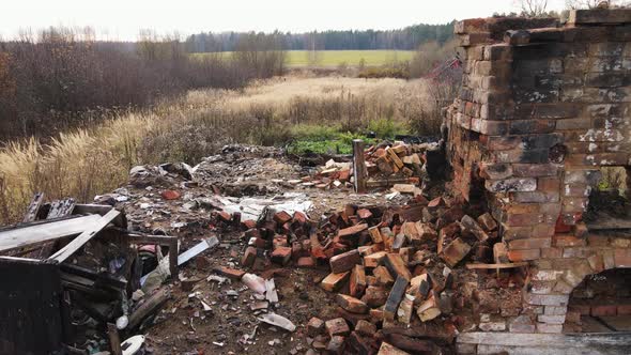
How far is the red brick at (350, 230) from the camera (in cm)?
465.2
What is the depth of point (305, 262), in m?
4.465
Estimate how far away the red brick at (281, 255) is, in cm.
449.8
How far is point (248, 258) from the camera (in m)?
4.562
